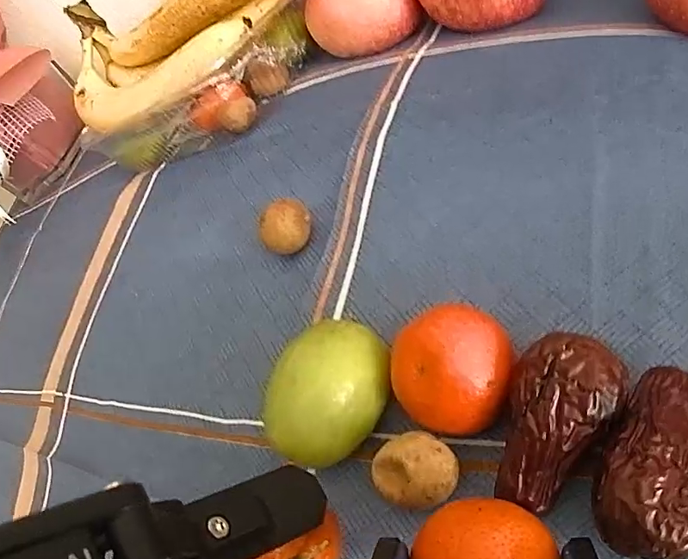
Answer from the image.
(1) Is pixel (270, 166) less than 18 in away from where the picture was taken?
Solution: Yes
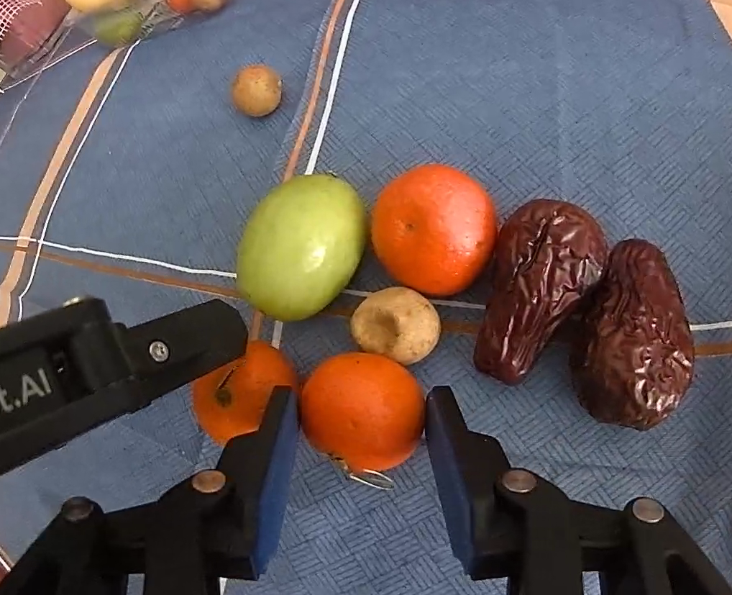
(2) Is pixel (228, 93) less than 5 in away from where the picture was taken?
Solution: No
